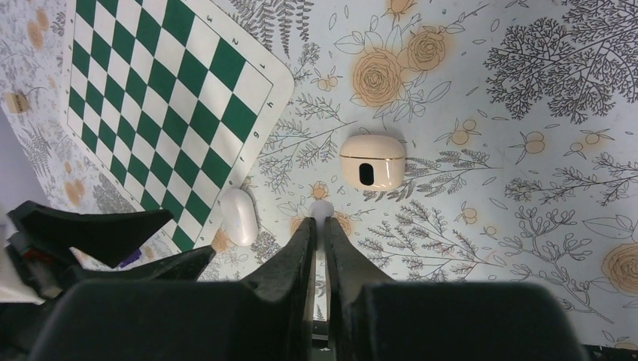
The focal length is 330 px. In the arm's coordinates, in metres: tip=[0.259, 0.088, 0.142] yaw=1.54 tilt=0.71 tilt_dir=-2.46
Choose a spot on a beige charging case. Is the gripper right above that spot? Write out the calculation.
Beige charging case: pixel (373, 153)
Going straight down, the gripper lands at: (399, 160)
Gap right in the image ≈ -0.019 m
Gap up in the image ≈ 0.003 m
Image right, in the arm's axes = (cos(yaw), sin(yaw)) = (cos(1.54), sin(1.54)) = (0.031, 1.000)
Image up, in the arm's axes = (-sin(yaw), cos(yaw)) = (-1.000, 0.031)
Move = gap right × image right + gap up × image up = -0.019 × (0.031, 1.000) + 0.003 × (-1.000, 0.031) = (-0.004, -0.019) m
Target = tip + move = (0.259, 0.088) + (-0.004, -0.019) = (0.255, 0.069) m
Distance to move = √((-0.004)² + (-0.019)²) = 0.019 m
Lined up (within 0.02 m)? 0.019 < 0.02, so yes
